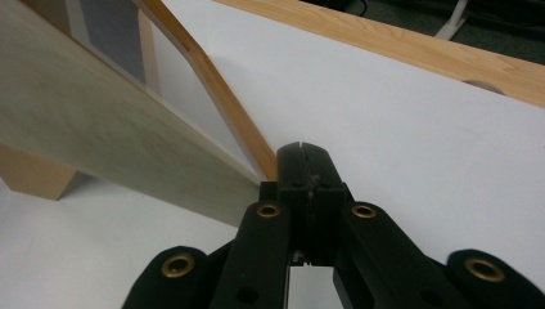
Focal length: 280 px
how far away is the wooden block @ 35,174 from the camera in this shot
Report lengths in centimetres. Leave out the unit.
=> 20.4
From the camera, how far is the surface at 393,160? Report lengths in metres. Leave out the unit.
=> 0.220
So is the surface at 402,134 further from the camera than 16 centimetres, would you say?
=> Yep.
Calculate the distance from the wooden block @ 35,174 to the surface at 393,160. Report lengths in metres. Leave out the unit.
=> 0.271
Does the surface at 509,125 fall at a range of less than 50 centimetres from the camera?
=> Yep.
